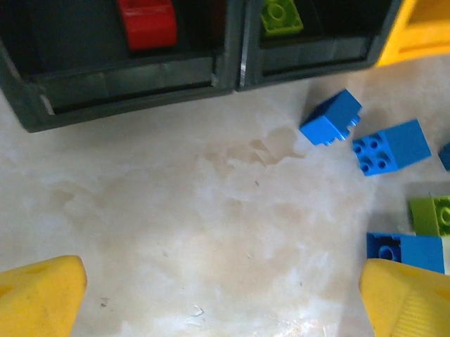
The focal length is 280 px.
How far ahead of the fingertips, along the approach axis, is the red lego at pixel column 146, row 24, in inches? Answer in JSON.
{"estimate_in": 4.9}
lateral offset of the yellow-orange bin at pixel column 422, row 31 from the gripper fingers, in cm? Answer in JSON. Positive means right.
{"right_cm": 15.6}
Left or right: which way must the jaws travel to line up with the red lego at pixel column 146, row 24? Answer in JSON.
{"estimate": "left"}
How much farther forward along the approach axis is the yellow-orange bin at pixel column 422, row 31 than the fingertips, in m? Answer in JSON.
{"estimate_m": 0.172}
